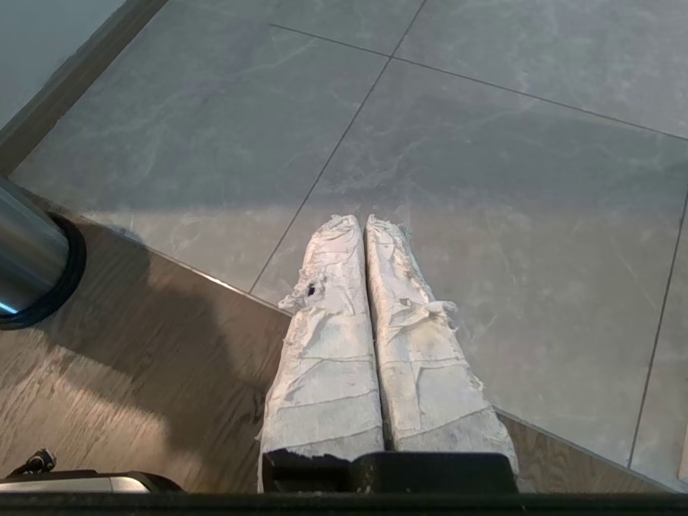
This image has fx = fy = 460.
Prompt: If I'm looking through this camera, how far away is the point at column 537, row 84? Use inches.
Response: 37.5 inches

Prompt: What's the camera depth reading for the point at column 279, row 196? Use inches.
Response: 33.8 inches

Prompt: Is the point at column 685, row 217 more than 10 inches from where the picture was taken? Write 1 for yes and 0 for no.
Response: 1

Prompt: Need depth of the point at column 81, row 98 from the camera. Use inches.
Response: 39.1 inches

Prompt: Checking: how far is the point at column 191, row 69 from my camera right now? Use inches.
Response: 40.1 inches

